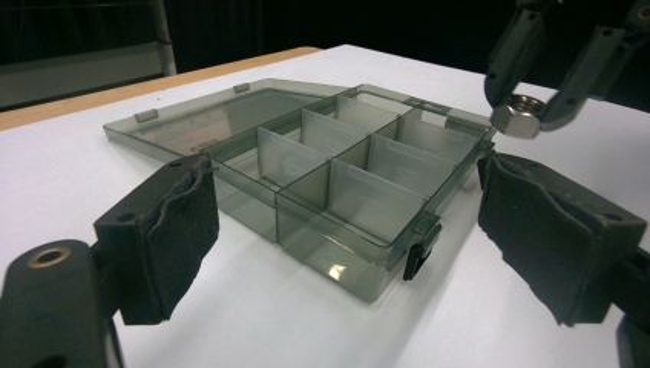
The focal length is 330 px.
Tell me how far into the scene the latch at pixel column 417, row 250 sits, measured from the camera. (in centimeters) Answer in a sentence. Answer: Looking through the camera, the latch at pixel column 417, row 250 is about 16.7 cm away.
Tell me how far into the scene the box at pixel column 345, row 190 sits, measured from the camera. (in centimeters) Answer in a sentence. Answer: Looking through the camera, the box at pixel column 345, row 190 is about 20.8 cm away.
Tell me how far into the scene the spot at pixel column 22, row 146 sits, measured from the camera. (in centimeters) Answer in a sentence. Answer: Looking through the camera, the spot at pixel column 22, row 146 is about 26.9 cm away.
Tell me how far into the scene the spot at pixel column 43, row 131 sits, measured from the camera. (in centimeters) Answer in a sentence. Answer: Looking through the camera, the spot at pixel column 43, row 131 is about 29.4 cm away.
Tell me how far into the scene the spot at pixel column 327, row 34 sits, measured from the camera. (in centimeters) Answer in a sentence. Answer: Looking through the camera, the spot at pixel column 327, row 34 is about 96.1 cm away.
Tell me how far into the scene the spot at pixel column 134, row 236 sits, measured from the camera. (in centimeters) Answer in a sentence. Answer: Looking through the camera, the spot at pixel column 134, row 236 is about 6.4 cm away.
